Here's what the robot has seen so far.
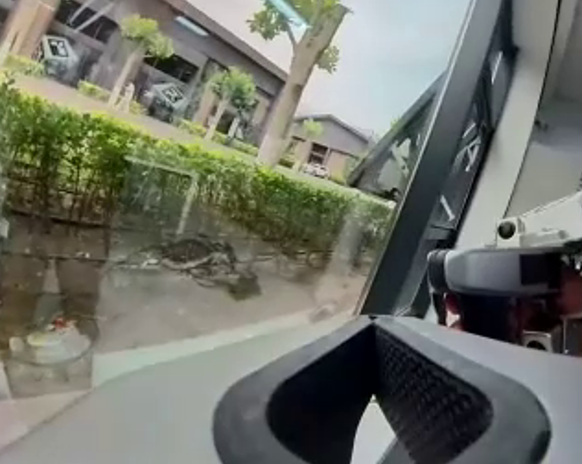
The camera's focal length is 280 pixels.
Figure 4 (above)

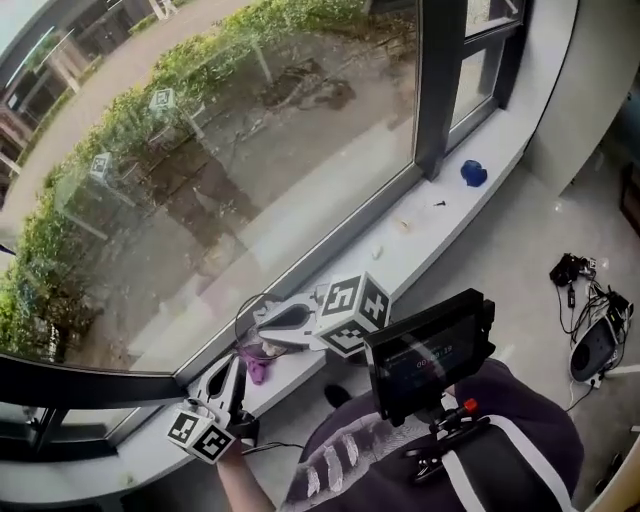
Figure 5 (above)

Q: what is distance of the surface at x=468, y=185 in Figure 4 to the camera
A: about 149.6 centimetres
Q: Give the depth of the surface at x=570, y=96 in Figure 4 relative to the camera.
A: about 154.3 centimetres
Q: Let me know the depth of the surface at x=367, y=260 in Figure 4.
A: about 106.4 centimetres
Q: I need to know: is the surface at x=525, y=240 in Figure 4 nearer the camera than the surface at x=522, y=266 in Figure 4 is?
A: nope
